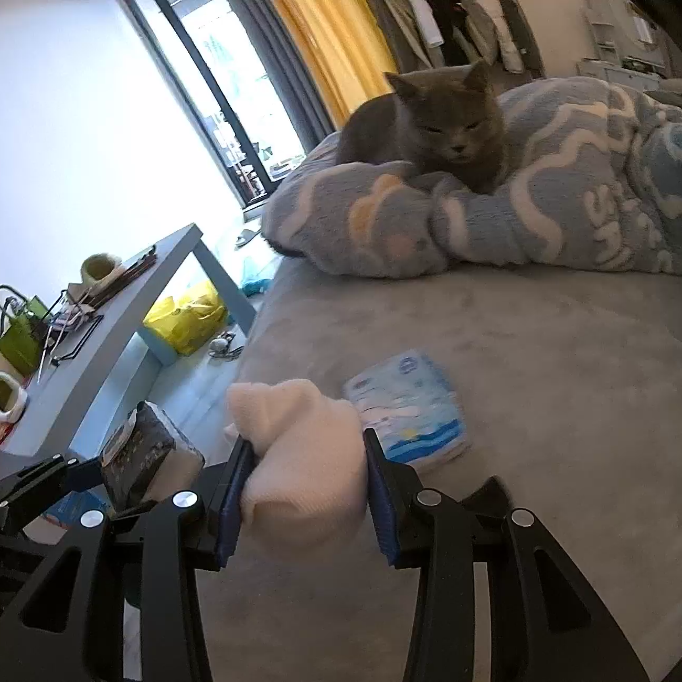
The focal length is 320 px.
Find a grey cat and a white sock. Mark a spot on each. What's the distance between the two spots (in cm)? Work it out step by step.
Grey cat: pixel (439, 119), depth ≈ 20.9 cm
White sock: pixel (302, 503), depth ≈ 8.3 cm
Gap across the image ≈ 27.4 cm
Depth gap = 20.9 - 8.3 = 12.6 cm
Straight-line distance = √(gap across the image² + depth gap²) = √(27.4² + 12.6²) = 30.2 cm
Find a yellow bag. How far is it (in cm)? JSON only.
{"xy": [186, 323], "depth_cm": 118.6}
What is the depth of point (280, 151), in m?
1.99
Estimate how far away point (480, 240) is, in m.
0.23
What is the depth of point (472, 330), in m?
0.22
